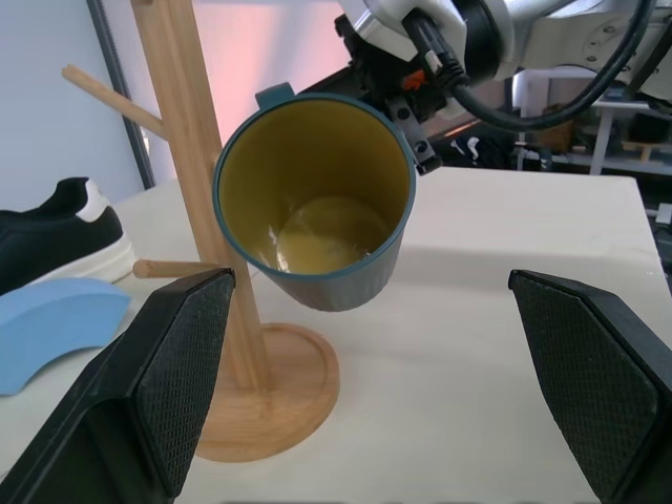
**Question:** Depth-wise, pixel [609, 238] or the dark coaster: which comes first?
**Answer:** no dark coaster visible

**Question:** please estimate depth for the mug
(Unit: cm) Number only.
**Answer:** 21.9

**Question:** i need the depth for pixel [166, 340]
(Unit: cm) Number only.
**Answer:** 6.6

